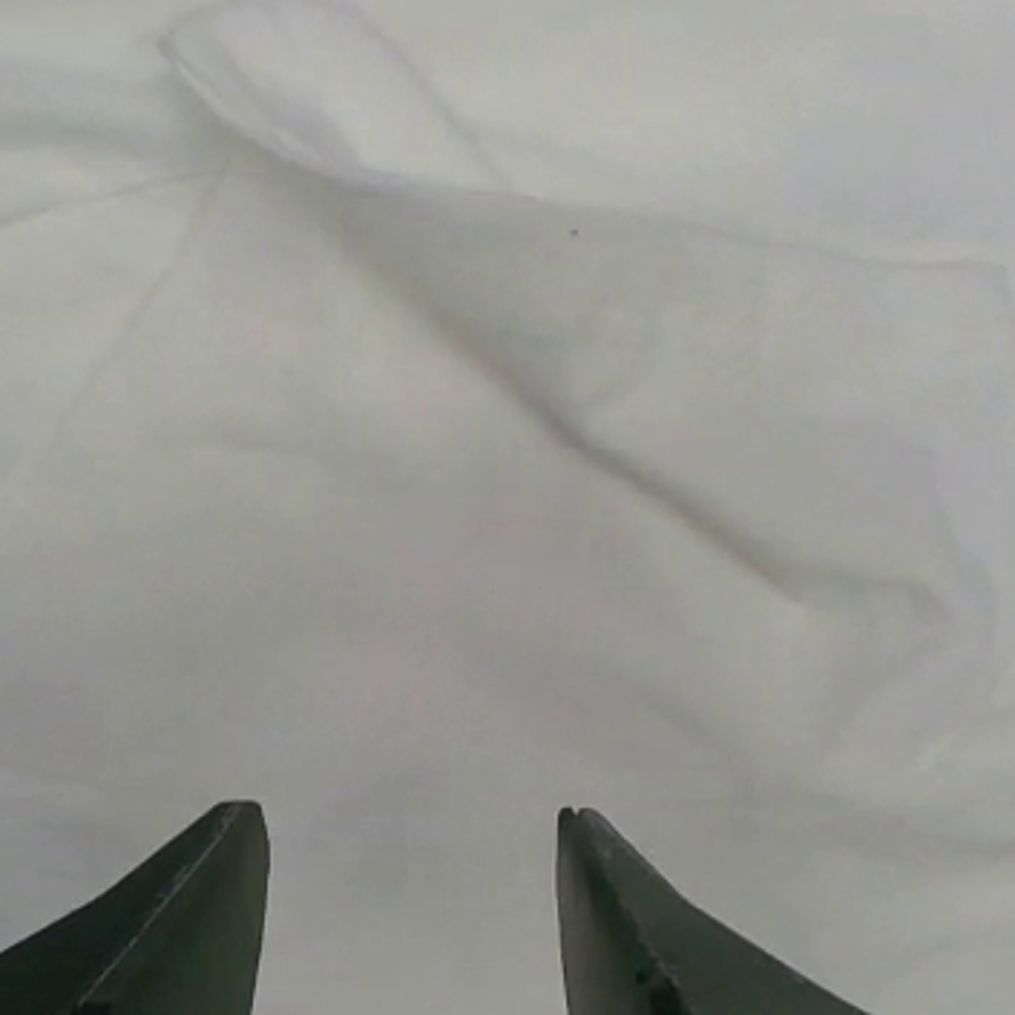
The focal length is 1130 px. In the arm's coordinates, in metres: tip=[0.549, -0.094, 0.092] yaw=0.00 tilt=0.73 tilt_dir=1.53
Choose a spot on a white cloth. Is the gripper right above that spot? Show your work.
White cloth: pixel (754, 438)
Going straight down, the gripper lands at: (407, 716)
Gap right in the picture ≈ 0.070 m
Gap up in the picture ≈ 0.057 m
Picture right, in the arm's axes = (cos(yaw), sin(yaw)) = (cos(0.00), sin(0.00)) = (1.000, 0.000)
Picture up, in the arm's axes = (-sin(yaw), cos(yaw)) = (0.000, 1.000)
Move = gap right * picture right + gap up * picture up = 0.070 * (1.000, 0.000) + 0.057 * (0.000, 1.000) = (0.070, 0.057) m
Target = tip + move = (0.549, -0.094) + (0.070, 0.057) = (0.619, -0.037) m
Distance to move = sqrt(0.070^2 + 0.057^2) = 0.090 m
Lined up (within 0.02 m)? 0.090 >= 0.02, so no
